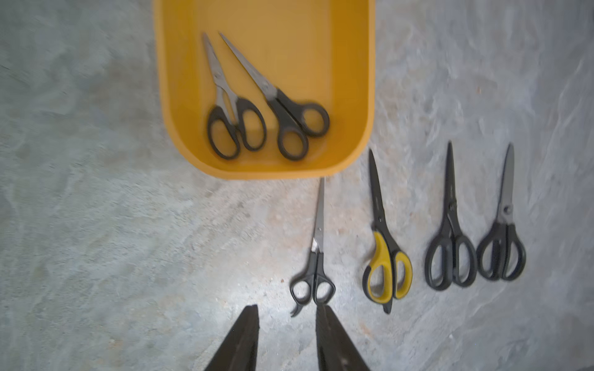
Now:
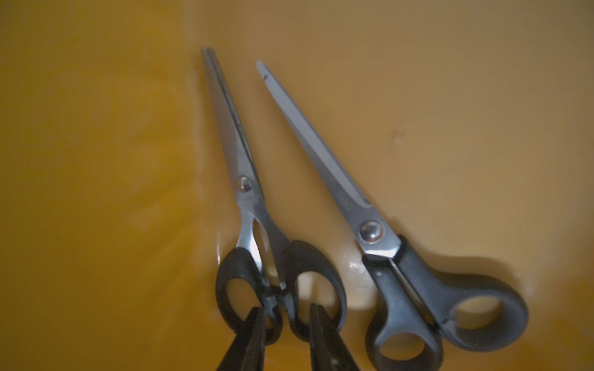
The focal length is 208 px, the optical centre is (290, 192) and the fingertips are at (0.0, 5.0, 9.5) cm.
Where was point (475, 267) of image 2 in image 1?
[307, 101]
